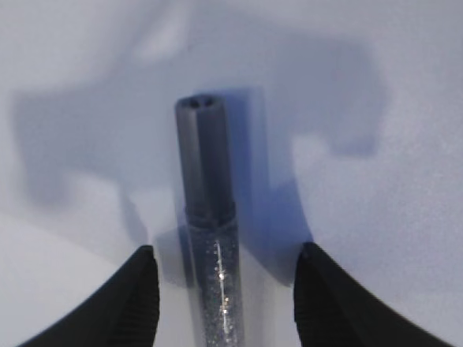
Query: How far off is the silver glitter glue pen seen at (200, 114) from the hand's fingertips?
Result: 2.0 inches.
